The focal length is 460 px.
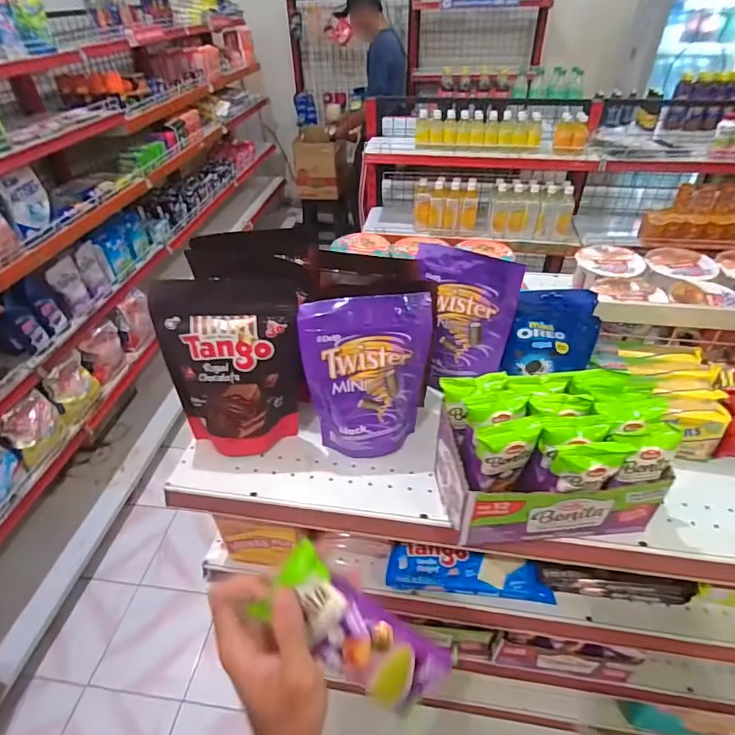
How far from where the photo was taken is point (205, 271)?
23.57 inches

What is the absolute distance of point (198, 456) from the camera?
0.605m

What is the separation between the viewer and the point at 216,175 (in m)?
2.398

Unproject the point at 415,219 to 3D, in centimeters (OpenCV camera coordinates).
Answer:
(18.9, -58.4, 181.0)

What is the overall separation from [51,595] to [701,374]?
171.0cm

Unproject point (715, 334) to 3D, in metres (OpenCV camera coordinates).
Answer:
(0.497, -0.047, 0.654)

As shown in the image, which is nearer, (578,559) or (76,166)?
(578,559)

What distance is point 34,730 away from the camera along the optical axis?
1199 mm

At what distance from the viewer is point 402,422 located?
60.2 cm

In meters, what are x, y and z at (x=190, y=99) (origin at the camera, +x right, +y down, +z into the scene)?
(-0.802, -1.214, 2.079)

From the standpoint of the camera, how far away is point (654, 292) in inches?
27.03

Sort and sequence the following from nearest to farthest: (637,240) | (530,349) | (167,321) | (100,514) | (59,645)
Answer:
(167,321) < (530,349) < (59,645) < (100,514) < (637,240)

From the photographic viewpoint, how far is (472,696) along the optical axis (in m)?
0.973

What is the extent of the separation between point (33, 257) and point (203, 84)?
136.1 centimetres

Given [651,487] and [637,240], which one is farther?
[637,240]

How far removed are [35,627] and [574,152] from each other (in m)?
2.224

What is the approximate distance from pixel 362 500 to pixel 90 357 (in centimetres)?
140.5

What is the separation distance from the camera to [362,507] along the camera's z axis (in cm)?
54.9

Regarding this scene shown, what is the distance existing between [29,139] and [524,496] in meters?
1.634

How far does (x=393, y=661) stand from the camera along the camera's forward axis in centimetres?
33.7

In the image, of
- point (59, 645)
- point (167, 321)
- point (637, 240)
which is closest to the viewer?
point (167, 321)

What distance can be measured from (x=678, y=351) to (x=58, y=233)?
1.665m

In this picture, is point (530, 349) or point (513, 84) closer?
point (530, 349)
